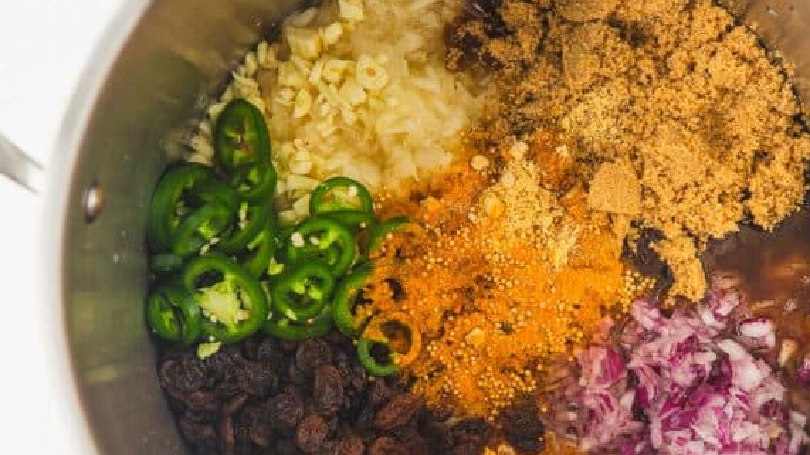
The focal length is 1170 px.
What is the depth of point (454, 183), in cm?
32.4
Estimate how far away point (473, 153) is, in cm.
32.7
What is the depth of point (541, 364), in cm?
32.5
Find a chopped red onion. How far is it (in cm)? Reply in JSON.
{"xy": [685, 427], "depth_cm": 32.5}
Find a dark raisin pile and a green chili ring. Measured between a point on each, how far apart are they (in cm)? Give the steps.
Dark raisin pile: at (307, 437), depth ≈ 31.5 cm
Green chili ring: at (226, 298), depth ≈ 32.2 cm
Gap in the image plane ≈ 4.4 cm
Depth gap = 32.2 - 31.5 = 0.7 cm
Total distance = √(gap in the image plane² + depth gap²) = √(4.4² + 0.7²) = 4.5 cm
